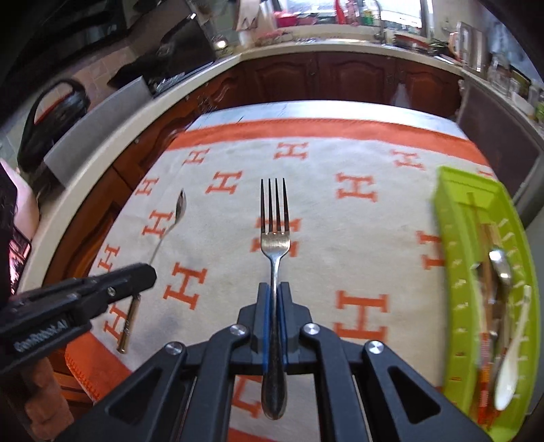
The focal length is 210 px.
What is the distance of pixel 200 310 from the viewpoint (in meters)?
0.181

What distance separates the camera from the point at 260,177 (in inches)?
10.54

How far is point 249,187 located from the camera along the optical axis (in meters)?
0.261

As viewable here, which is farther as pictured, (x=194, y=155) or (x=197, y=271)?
(x=194, y=155)

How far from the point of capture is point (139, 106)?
0.393 m

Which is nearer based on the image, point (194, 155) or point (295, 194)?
point (295, 194)

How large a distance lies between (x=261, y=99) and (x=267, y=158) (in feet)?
2.803

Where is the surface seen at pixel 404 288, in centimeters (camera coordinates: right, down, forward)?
(11.7, 4.9, 15.4)

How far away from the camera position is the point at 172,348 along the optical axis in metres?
0.063

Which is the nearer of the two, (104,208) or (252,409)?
(252,409)

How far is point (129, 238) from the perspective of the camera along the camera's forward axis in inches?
10.22

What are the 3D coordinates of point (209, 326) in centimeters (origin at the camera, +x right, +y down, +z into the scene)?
(-5.9, 8.5, 17.1)

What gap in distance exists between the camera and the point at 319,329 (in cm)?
7.8

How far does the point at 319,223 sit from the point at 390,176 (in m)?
0.122

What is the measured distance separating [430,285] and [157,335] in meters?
0.271

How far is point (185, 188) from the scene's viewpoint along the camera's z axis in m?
0.292

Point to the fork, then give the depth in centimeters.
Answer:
[275,238], 15.5 centimeters

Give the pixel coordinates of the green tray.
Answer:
(456, 272)

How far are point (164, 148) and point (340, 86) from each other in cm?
81.0
